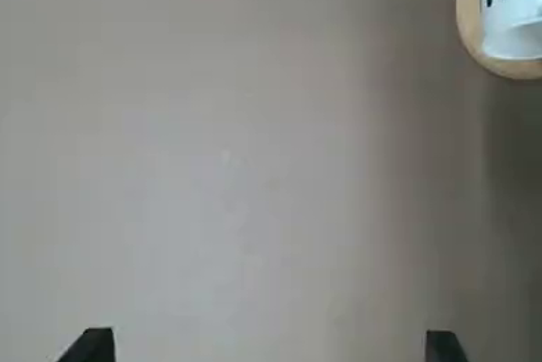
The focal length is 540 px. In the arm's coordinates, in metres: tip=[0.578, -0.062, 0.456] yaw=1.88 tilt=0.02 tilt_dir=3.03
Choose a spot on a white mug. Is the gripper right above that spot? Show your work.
White mug: pixel (538, 11)
Spot straight below the gripper: (297, 166)
Error right in the image ≈ 0.174 m
Error up in the image ≈ 0.134 m
Image right, in the arm's axes = (cos(yaw), sin(yaw)) = (cos(1.88), sin(1.88)) = (-0.304, 0.953)
Image up, in the arm's axes = (-sin(yaw), cos(yaw)) = (-0.953, -0.304)
Move = error right * image right + error up * image up = 0.174 * (-0.304, 0.953) + 0.134 * (-0.953, -0.304) = (-0.181, 0.125) m
Goal = tip + move = (0.578, -0.062) + (-0.181, 0.125) = (0.397, 0.063) m
Distance to move = sqrt((-0.181)^2 + 0.125^2) = 0.220 m
Lined up (within 0.02 m)? 0.220 >= 0.02, so no
